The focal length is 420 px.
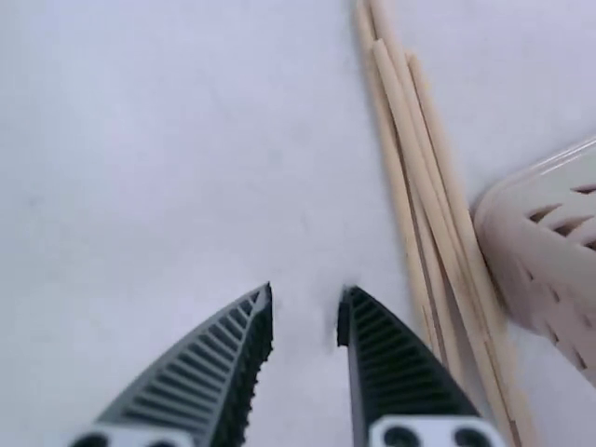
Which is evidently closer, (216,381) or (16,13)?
(216,381)

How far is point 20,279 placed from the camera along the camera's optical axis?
188 mm

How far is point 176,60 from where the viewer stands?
0.16 metres

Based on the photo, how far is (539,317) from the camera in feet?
0.47

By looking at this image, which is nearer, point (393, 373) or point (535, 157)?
point (393, 373)

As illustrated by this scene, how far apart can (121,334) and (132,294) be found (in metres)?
0.02

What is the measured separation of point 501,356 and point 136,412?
148 millimetres

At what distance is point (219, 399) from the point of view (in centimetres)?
8.6

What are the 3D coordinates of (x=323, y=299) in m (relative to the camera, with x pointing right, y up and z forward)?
(0.011, -0.033, 0.182)

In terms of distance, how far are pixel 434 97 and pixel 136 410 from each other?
14.4 cm

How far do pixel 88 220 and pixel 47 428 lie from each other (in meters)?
0.11

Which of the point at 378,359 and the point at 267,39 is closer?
the point at 378,359

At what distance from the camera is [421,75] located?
0.522 feet

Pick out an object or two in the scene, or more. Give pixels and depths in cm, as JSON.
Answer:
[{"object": "loose chopsticks", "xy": [419, 168], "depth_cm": 16.5}]

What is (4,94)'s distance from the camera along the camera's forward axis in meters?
0.17

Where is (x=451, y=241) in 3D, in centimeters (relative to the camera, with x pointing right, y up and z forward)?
(6.2, -0.7, 17.0)

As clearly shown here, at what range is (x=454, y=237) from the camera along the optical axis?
16.9 centimetres

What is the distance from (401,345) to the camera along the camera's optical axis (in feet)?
0.34
